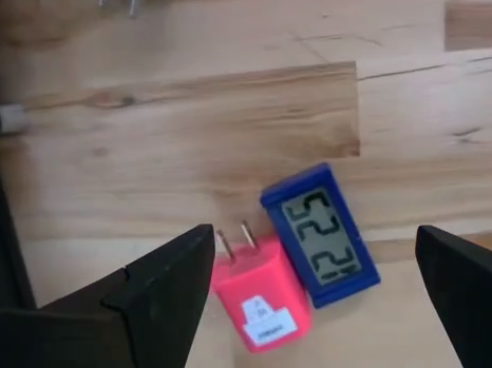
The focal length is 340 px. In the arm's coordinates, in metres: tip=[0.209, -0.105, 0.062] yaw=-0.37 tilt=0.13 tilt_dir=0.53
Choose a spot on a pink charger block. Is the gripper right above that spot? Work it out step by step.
Pink charger block: at (257, 289)
Where the gripper would land: (296, 197)
Error right in the picture: about -0.019 m
Error up in the picture: about -0.034 m
Picture right, in the arm's axes = (cos(yaw), sin(yaw)) = (cos(-0.37), sin(-0.37)) = (0.932, -0.362)
Picture up, in the arm's axes = (-sin(yaw), cos(yaw)) = (0.362, 0.932)
Move = error right * picture right + error up * picture up = -0.019 * (0.932, -0.362) + (-0.034) * (0.362, 0.932) = (-0.030, -0.025) m
Target = tip + move = (0.209, -0.105) + (-0.030, -0.025) = (0.179, -0.130) m
Length of the move = sqrt((-0.030)^2 + (-0.025)^2) = 0.039 m
Lined up (within 0.02 m)? 0.039 >= 0.02, so no
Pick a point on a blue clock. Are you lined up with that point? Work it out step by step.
Blue clock: at (319, 234)
Where the gripper would land: (296, 197)
Error right in the picture: about 0.011 m
Error up in the picture: about -0.019 m
Picture right, in the arm's axes = (cos(yaw), sin(yaw)) = (cos(-0.37), sin(-0.37)) = (0.932, -0.362)
Picture up, in the arm's axes = (-sin(yaw), cos(yaw)) = (0.362, 0.932)
Move = error right * picture right + error up * picture up = 0.011 * (0.932, -0.362) + (-0.019) * (0.362, 0.932) = (0.003, -0.022) m
Target = tip + move = (0.209, -0.105) + (0.003, -0.022) = (0.212, -0.127) m
Length of the move = sqrt(0.003^2 + (-0.022)^2) = 0.022 m
Lined up (within 0.02 m)? 0.022 >= 0.02, so no
